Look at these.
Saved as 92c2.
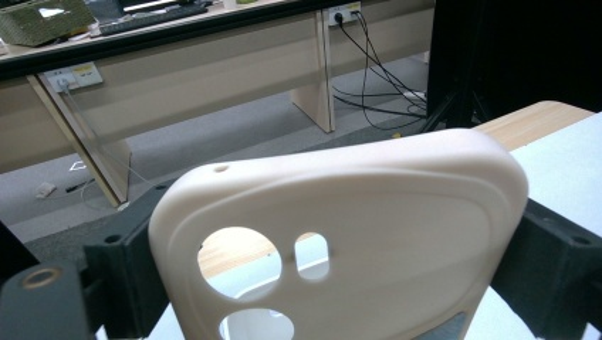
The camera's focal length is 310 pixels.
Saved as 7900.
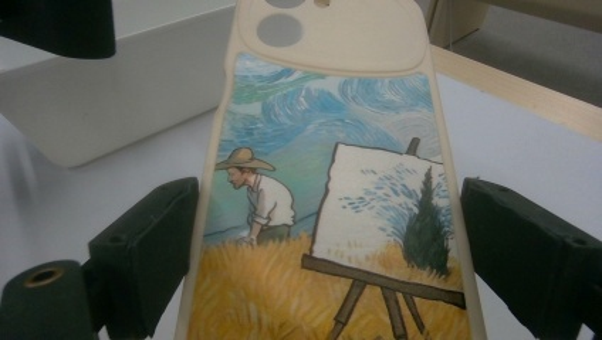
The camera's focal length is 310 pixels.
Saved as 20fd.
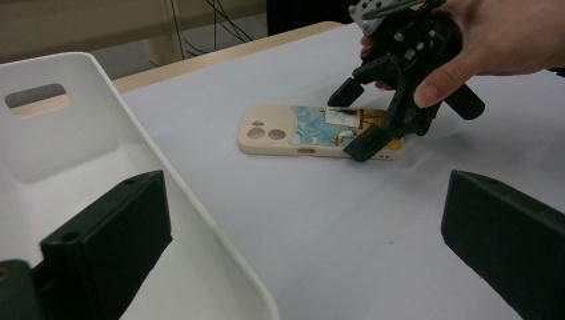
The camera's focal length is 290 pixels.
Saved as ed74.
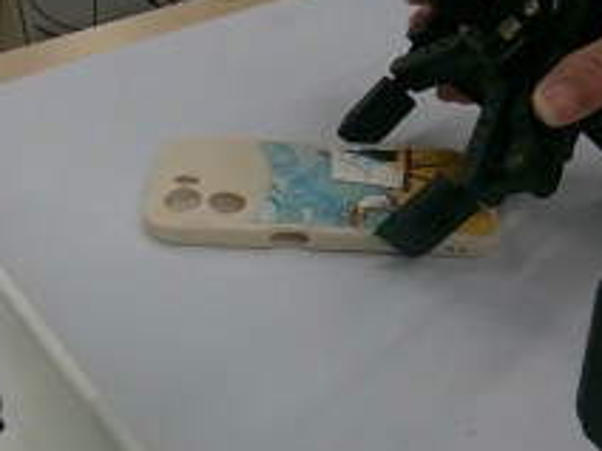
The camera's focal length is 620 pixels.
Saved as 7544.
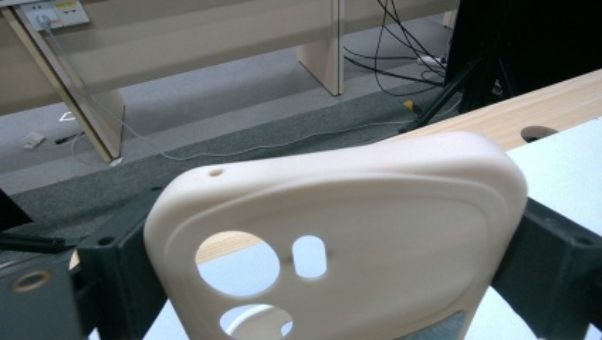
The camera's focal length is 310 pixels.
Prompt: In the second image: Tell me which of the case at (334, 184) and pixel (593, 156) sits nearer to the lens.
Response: It looks like the case at (334, 184) is nearer.

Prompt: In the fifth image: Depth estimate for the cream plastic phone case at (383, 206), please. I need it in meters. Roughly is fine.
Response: 0.07m or so.

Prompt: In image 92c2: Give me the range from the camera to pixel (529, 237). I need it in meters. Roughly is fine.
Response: Pixel (529, 237) sits about 0.07m away.

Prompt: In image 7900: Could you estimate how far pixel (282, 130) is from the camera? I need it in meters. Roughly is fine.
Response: About 0.09m from the camera.

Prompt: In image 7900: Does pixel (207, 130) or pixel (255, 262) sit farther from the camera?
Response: It's pixel (207, 130).

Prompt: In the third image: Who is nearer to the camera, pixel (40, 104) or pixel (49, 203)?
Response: Pixel (49, 203) is nearer.

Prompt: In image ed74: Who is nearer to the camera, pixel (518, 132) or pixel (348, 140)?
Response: Pixel (518, 132).

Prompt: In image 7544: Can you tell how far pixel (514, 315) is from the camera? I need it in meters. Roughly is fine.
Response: The camera is 0.22m from pixel (514, 315).

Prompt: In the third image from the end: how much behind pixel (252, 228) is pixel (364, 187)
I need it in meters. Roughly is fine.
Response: 0.04m more distance.

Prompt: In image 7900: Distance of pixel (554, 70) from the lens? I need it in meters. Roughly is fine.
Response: Maybe 1.60m.

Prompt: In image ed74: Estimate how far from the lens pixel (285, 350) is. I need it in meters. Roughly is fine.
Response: I'd estimate 0.24m.

